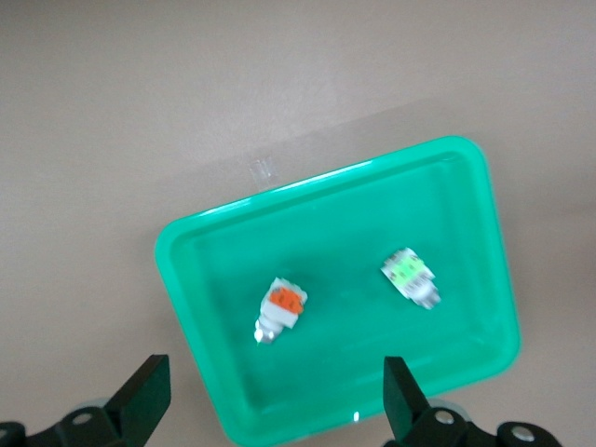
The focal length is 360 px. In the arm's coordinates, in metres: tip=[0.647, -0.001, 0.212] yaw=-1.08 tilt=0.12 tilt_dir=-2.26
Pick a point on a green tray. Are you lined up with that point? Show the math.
Green tray: at (323, 232)
Spot straight below the gripper: (281, 246)
Offset right in the image ≈ 0.044 m
Offset up in the image ≈ 0.013 m
Image right, in the arm's axes = (cos(yaw), sin(yaw)) = (cos(-1.08), sin(-1.08)) = (0.471, -0.882)
Image up, in the arm's axes = (-sin(yaw), cos(yaw)) = (0.882, 0.471)
Move = offset right × image right + offset up × image up = 0.044 × (0.471, -0.882) + 0.013 × (0.882, 0.471) = (0.032, -0.033) m
Goal = tip + move = (0.647, -0.001) + (0.032, -0.033) = (0.679, -0.034) m
Distance to move = √(0.032² + (-0.033)²) = 0.046 m
Lined up (within 0.02 m)? 0.046 ≥ 0.02, so no
